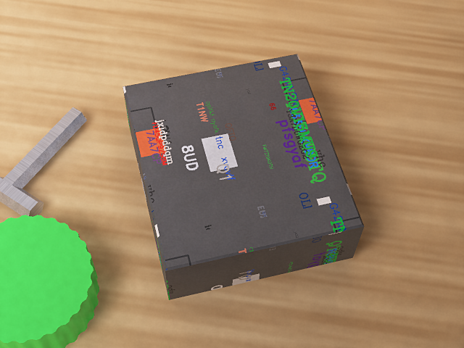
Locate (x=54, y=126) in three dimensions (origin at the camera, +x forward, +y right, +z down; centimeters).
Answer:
(32.9, -7.6, -2.0)

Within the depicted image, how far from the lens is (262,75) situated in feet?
1.051

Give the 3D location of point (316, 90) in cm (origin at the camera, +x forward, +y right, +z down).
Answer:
(35.3, 3.8, -3.8)

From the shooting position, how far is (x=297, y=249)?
28.8 centimetres

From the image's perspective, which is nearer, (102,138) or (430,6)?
(102,138)

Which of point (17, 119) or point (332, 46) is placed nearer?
point (17, 119)

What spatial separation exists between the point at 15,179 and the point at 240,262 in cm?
10.1

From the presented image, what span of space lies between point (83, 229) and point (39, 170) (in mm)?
32

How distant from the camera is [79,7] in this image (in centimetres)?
37.6

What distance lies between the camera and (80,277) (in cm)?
28.2

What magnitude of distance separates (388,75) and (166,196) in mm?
130

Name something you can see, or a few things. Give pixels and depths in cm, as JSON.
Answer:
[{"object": "hex key", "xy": [35, 163], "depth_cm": 32.1}]

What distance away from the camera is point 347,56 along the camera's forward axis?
364mm

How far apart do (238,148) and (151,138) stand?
34mm

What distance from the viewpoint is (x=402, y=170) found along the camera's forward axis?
33.1 centimetres

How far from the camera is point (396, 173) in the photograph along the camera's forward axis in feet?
1.085

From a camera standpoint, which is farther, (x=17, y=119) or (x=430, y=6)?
(x=430, y=6)

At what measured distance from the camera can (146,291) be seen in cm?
30.0
